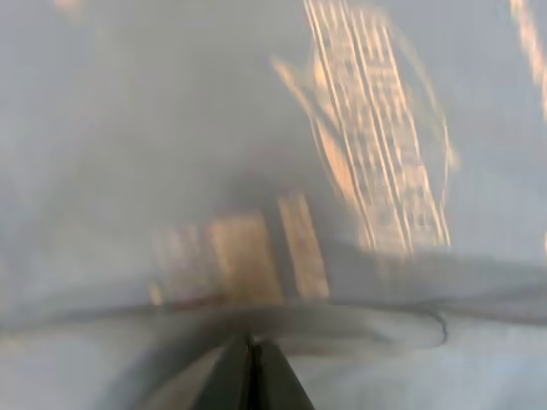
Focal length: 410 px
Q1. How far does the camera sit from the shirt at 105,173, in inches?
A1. 7.4

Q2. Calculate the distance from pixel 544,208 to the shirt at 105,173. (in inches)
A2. 7.7

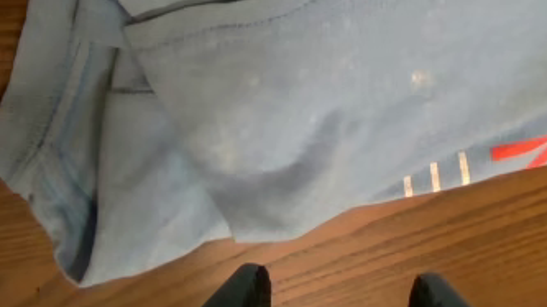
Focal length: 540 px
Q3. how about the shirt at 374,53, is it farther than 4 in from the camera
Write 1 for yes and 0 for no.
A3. 1

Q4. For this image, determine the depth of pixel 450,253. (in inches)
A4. 11.9

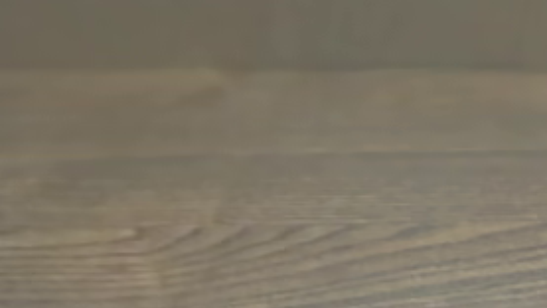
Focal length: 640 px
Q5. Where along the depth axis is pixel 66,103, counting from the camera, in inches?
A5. 22.0

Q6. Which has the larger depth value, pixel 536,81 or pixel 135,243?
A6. pixel 536,81

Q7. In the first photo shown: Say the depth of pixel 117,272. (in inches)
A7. 7.2

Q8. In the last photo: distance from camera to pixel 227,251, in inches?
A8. 15.1

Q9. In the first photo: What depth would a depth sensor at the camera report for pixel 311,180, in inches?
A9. 7.2

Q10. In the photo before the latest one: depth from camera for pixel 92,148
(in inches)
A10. 8.8

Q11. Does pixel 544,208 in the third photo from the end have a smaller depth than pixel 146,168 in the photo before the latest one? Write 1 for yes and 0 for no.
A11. 1

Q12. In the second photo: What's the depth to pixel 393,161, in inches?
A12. 9.3

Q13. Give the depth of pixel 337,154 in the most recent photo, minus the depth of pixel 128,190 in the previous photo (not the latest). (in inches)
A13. 9.8

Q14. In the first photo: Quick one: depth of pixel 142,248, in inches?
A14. 7.2

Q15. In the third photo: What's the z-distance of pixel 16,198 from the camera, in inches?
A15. 17.3

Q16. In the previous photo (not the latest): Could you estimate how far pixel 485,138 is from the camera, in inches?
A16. 9.7

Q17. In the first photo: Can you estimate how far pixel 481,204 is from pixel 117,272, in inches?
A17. 6.5

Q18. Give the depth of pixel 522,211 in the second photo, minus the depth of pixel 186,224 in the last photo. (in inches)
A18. -4.5

